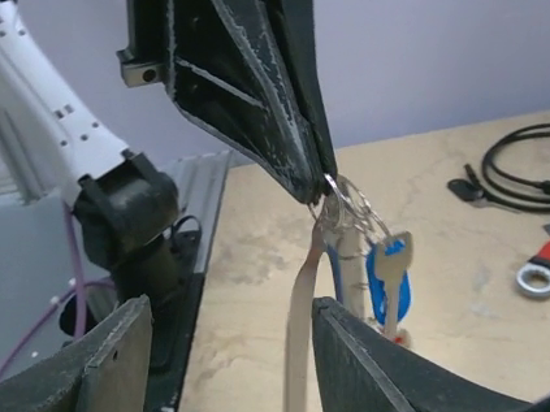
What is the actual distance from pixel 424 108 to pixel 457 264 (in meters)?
0.297

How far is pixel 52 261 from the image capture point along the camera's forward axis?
2.193ft

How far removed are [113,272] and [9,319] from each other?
166mm

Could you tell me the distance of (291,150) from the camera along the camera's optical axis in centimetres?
19.5

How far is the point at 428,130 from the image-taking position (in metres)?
0.775

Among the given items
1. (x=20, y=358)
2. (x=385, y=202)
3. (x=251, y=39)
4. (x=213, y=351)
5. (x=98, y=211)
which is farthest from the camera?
(x=385, y=202)

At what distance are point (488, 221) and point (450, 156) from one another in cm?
13.7

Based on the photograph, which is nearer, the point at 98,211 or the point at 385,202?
the point at 98,211

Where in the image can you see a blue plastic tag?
(402, 296)

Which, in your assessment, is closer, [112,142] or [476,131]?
[112,142]

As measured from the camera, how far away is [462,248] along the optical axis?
54.3 cm

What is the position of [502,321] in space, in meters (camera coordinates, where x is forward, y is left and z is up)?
(0.462, -0.179, -0.091)

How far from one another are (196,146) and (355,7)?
29.2cm

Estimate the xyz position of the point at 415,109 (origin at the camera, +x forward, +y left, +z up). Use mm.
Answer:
(759, -185, 129)

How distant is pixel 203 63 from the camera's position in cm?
21.7

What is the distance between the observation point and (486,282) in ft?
1.640

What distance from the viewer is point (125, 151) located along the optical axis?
0.497 meters

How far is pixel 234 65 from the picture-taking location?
20.9cm
